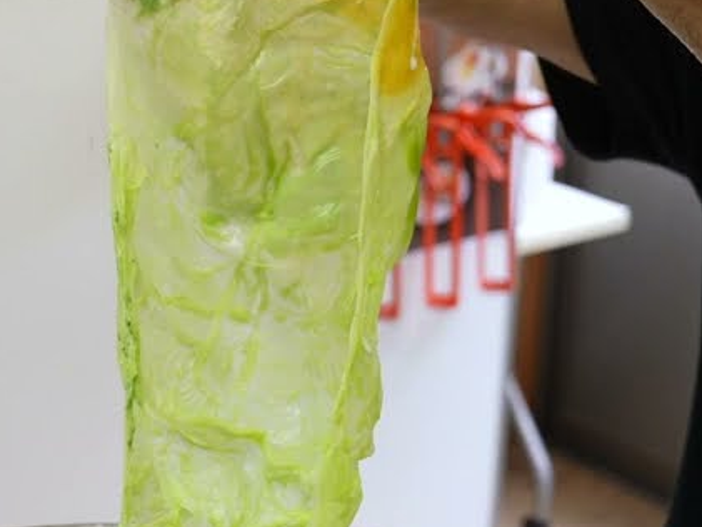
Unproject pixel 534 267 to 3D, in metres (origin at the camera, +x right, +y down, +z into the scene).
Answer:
(0.49, 0.01, 4.38)

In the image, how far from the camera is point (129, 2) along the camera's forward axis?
1010mm

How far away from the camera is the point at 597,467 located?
4311mm

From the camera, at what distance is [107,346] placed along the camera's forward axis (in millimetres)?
2438

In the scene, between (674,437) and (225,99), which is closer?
(225,99)

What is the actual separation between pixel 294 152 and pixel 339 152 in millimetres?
30

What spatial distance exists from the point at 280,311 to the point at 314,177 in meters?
0.09

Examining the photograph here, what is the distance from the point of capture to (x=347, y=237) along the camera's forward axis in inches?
40.0

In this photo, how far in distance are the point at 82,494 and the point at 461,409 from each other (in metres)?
0.84

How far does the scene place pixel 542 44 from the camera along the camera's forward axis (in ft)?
4.77

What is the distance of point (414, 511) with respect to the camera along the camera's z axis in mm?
3073

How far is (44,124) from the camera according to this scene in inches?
90.0

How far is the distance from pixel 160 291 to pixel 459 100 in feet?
6.11

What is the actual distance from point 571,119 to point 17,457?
1239 millimetres

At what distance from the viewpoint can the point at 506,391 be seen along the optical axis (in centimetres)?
341

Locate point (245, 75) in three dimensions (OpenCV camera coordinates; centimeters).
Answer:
(-6, -12, 99)

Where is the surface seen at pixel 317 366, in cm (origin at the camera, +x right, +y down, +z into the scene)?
(-2, 6, 103)

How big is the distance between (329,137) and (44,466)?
157 cm

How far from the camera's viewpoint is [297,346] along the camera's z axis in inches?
40.6
